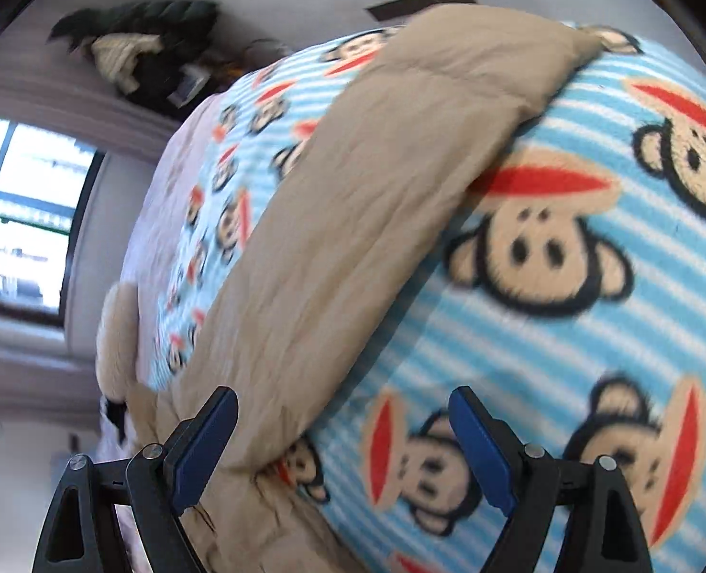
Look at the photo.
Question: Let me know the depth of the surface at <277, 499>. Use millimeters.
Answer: 177 mm

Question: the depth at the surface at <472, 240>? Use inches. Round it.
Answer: 5 in

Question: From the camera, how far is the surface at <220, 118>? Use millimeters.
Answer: 413 mm

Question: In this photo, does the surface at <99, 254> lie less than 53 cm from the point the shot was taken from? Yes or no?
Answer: No

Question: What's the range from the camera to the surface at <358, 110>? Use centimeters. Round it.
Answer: 18 cm

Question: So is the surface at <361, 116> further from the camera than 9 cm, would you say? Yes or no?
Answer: Yes

